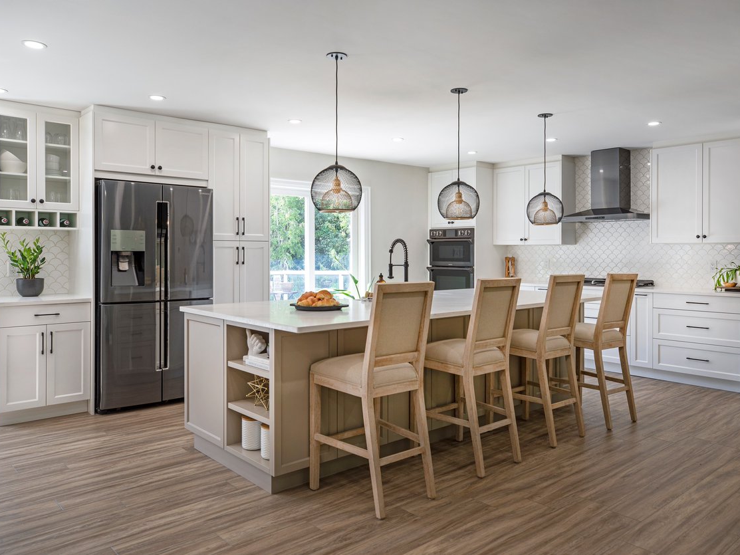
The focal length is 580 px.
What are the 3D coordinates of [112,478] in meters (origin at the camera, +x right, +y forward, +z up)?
(-1.38, 3.07, -1.08)

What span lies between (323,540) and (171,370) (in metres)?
2.70

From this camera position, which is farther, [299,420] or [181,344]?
[181,344]

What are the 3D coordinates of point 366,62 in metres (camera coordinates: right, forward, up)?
(-0.02, 3.47, 1.29)

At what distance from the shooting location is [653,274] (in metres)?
6.20

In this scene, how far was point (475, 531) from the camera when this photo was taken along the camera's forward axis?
2.48m

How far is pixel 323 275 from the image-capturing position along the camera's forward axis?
6.77 metres

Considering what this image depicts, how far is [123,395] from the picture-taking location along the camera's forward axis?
444 cm

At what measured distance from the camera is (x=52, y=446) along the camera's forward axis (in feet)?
11.8

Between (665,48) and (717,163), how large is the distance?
282cm

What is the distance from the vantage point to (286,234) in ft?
21.1

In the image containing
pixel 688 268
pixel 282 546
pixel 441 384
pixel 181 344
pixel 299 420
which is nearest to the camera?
pixel 282 546

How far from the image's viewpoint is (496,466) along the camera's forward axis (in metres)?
3.26

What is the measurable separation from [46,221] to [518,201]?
503 centimetres

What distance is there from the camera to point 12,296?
4.51m

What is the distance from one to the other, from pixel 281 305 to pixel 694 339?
3999 millimetres

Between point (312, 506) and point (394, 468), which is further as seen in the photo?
point (394, 468)

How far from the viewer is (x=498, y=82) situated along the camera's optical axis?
3.87 metres

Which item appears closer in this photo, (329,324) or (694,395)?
(329,324)

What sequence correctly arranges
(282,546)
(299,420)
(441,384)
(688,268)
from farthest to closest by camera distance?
(688,268) > (441,384) > (299,420) > (282,546)

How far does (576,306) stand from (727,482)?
129cm

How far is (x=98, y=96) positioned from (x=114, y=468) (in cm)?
259

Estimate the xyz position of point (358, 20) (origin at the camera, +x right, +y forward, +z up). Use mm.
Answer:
(-60, 2847, 1268)
